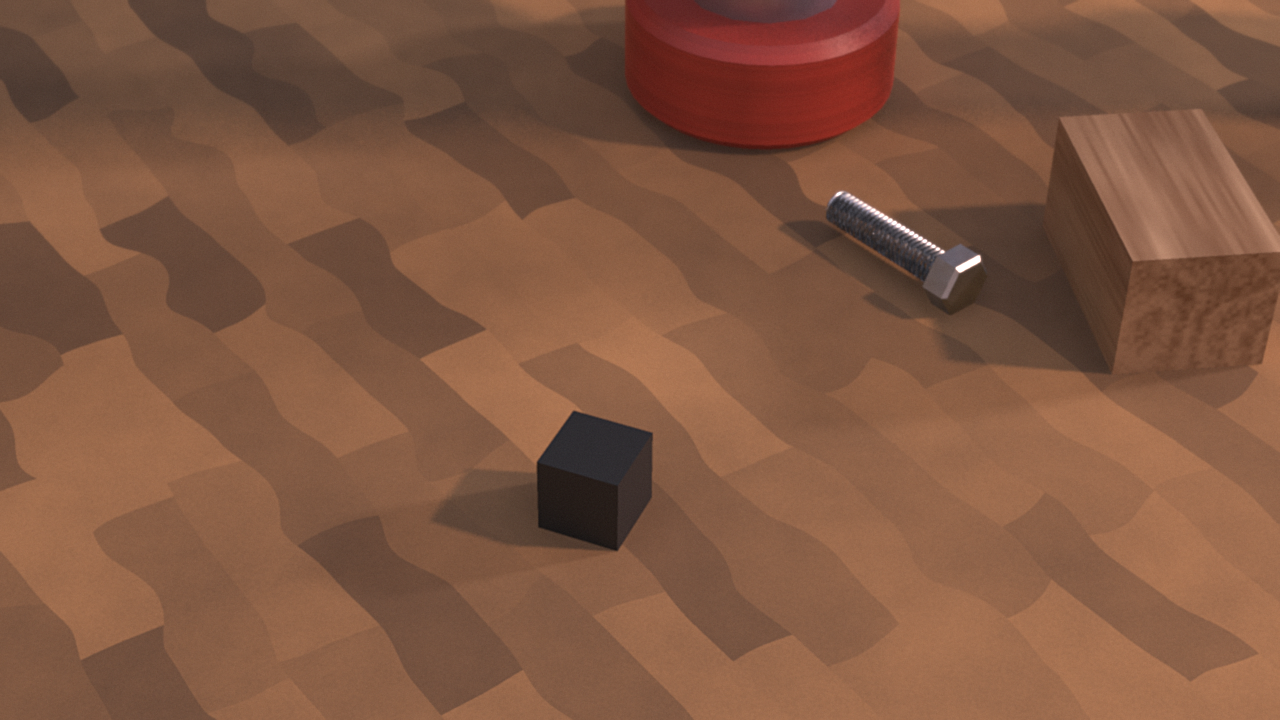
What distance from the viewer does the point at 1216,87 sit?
668mm

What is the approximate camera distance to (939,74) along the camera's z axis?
672 millimetres

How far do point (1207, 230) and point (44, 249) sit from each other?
312mm

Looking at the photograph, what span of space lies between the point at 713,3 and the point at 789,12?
2.2 centimetres

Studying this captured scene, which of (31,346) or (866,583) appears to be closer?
(866,583)

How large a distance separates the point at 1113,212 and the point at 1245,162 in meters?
0.10

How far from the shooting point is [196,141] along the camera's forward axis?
0.64 m

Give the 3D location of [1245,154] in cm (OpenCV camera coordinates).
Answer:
(17.9, -6.1, 63.8)

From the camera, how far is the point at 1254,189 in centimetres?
62.3

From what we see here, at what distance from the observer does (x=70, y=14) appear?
697 mm

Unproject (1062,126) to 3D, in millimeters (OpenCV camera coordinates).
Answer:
(114, -63, 583)

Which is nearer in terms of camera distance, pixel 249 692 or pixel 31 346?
pixel 249 692

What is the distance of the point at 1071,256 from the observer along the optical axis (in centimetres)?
58.2

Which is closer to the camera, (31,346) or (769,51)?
(31,346)

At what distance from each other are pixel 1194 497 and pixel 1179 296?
54 mm

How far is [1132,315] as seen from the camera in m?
0.54

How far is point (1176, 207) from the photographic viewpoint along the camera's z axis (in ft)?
1.81
